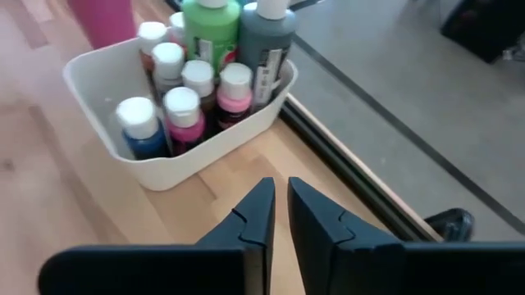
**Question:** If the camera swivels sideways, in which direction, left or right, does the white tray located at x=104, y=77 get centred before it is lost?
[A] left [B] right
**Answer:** A

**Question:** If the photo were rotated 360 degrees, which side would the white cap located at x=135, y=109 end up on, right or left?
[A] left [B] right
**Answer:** A

